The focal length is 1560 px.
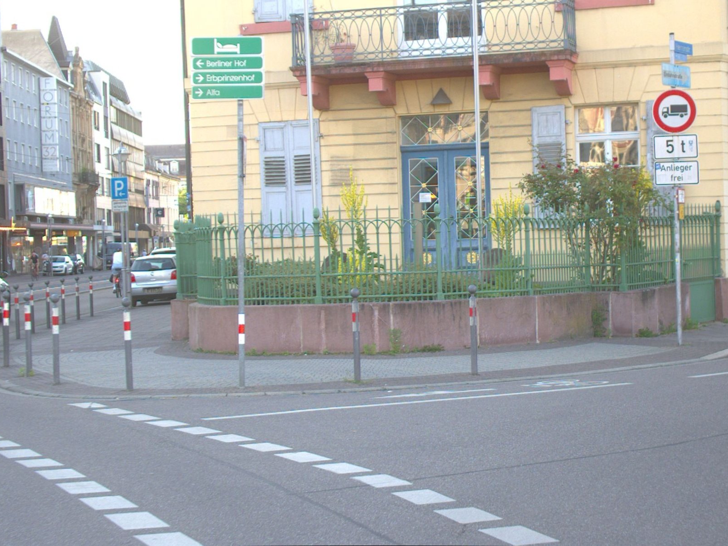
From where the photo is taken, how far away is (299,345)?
66.3 feet

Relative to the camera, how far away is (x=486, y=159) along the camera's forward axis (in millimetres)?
28422

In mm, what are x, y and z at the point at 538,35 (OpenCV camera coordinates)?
(2934, -3959, 26170)

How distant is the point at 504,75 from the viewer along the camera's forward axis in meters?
25.6

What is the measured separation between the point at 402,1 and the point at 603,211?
6.52 meters

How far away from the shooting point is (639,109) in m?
31.1

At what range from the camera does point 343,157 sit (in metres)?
27.3

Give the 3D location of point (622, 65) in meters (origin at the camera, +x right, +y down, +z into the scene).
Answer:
(4.28, -3.40, 25.77)

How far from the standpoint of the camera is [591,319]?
71.9 feet

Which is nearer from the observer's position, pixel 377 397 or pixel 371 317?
pixel 377 397

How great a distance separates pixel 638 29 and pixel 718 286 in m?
4.43

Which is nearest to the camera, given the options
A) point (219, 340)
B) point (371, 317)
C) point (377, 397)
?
point (377, 397)

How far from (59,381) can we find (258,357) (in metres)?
2.74

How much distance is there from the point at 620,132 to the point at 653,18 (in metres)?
1.92

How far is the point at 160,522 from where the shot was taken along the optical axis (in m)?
8.45

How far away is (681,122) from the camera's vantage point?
67.6 feet

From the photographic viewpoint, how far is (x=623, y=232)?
73.8ft

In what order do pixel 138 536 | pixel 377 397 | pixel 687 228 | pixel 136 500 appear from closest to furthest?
pixel 138 536
pixel 136 500
pixel 377 397
pixel 687 228

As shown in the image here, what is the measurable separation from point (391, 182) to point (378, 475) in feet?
56.6

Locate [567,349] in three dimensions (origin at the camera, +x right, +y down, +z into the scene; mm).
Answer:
(2585, 960, 19815)

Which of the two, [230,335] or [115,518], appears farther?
[230,335]

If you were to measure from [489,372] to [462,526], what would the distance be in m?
9.15
